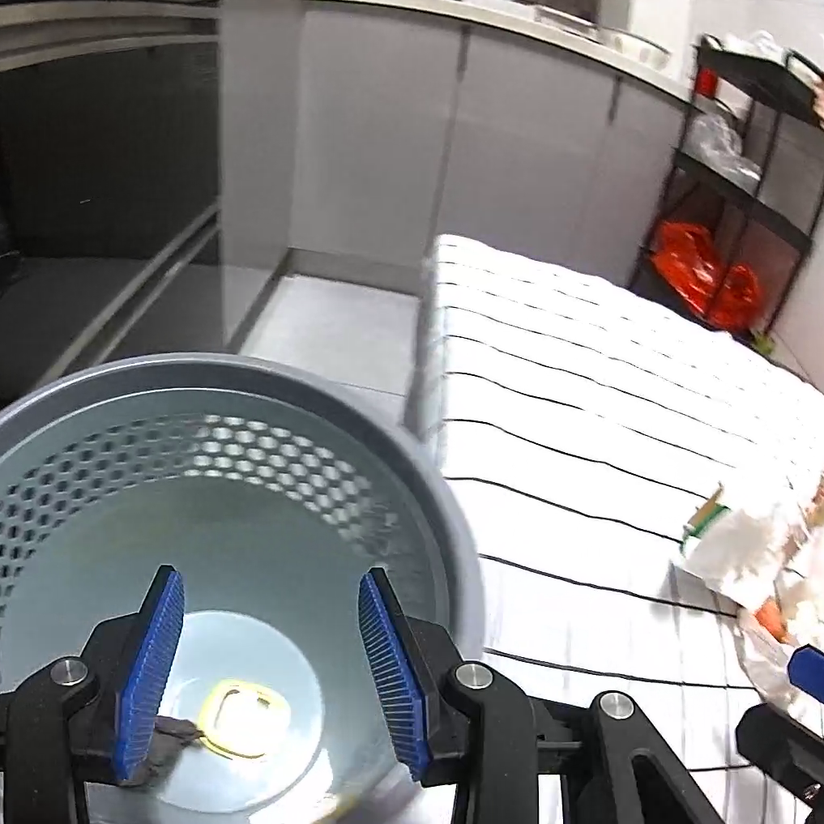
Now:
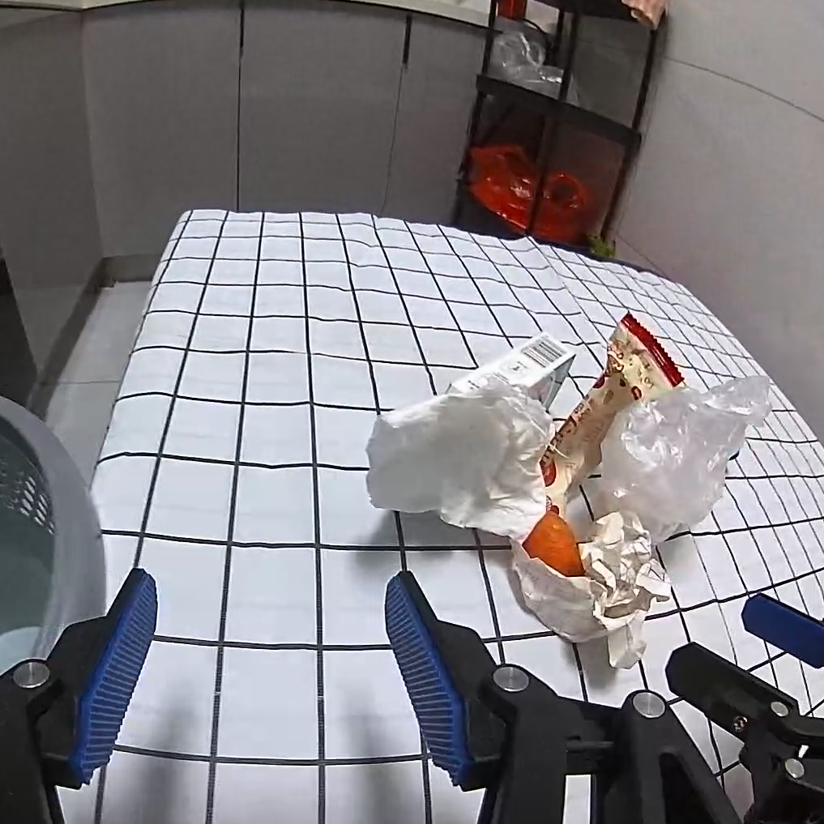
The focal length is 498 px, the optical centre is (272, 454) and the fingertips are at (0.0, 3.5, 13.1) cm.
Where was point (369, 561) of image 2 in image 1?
[657, 611]
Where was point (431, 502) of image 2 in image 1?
[713, 572]
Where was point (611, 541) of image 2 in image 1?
[805, 623]
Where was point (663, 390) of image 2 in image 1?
out of view
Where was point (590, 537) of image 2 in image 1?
[791, 617]
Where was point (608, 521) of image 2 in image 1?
[801, 607]
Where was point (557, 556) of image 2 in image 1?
[773, 628]
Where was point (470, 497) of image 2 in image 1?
[733, 572]
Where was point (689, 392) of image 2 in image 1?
out of view
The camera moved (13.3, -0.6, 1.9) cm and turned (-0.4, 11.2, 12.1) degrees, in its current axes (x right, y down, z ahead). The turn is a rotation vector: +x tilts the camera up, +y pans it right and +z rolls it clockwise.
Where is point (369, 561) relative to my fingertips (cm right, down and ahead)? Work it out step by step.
Same point in image 1: (657, 611)
Lens distortion: too large to triangulate
Depth ≈ 21.5 cm
Right of the camera = (x − centre x) × depth / focal length = (369 − 272) × 21.5 / 498 = 4.2 cm
Down from the camera = (y − centre y) × depth / focal length = (561 − 454) × 21.5 / 498 = 4.6 cm
Offset = (right, down, depth) − fingertips = (4.2, 4.6, 21.5) − (0.0, 3.5, 13.1) = (4.2, 1.1, 8.4) cm
Between the fingers? no
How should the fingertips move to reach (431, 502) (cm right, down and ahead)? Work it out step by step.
Same point in image 1: (713, 572)
Lens distortion: too large to triangulate
Depth ≈ 19.7 cm
Right of the camera ≈ 6.6 cm
Down from the camera ≈ 2.0 cm
Offset = (right, down, depth) − fingertips = (6.6, 2.0, 19.7) − (0.0, 3.5, 13.1) = (6.6, -1.5, 6.6) cm
Between the fingers? no
